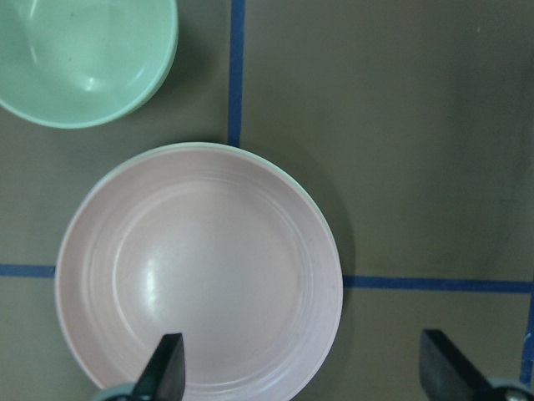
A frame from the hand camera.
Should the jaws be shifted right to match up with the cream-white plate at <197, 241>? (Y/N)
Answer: N
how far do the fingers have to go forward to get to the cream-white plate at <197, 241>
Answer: ~0.140 meters
